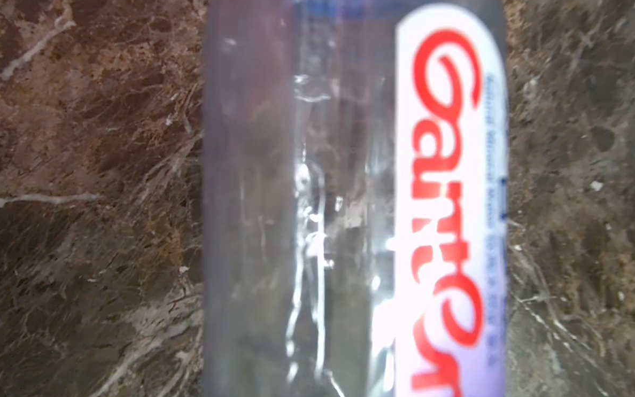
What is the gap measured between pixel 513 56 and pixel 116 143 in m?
0.234

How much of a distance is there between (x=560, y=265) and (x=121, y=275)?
0.235 meters

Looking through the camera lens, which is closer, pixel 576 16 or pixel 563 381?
pixel 563 381

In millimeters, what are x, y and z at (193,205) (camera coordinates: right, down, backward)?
(-62, 3, -189)

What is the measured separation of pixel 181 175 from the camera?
0.624ft

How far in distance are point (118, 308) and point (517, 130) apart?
233 millimetres

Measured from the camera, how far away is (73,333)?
0.586ft

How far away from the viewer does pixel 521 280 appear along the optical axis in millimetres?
198

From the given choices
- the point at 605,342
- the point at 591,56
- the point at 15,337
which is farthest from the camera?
the point at 591,56

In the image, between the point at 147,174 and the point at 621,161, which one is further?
the point at 621,161

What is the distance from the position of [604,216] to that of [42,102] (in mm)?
317

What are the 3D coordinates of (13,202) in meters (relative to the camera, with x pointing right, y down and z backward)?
(-0.142, 0.001, -0.183)

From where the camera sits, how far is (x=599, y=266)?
0.665ft

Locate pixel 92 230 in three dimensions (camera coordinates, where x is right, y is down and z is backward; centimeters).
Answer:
(-10.7, 1.3, -18.4)

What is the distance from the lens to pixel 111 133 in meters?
0.190

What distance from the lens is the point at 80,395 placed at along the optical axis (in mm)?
176

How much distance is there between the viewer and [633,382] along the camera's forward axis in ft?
0.645

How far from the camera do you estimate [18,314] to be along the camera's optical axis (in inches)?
7.01

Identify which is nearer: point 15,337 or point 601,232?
point 15,337

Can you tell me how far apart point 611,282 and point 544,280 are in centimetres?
4.4

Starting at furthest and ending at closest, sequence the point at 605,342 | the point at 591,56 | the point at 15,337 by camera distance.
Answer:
the point at 591,56 > the point at 605,342 > the point at 15,337

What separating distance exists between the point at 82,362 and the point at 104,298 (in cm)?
2.6

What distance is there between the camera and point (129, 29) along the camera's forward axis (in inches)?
7.74
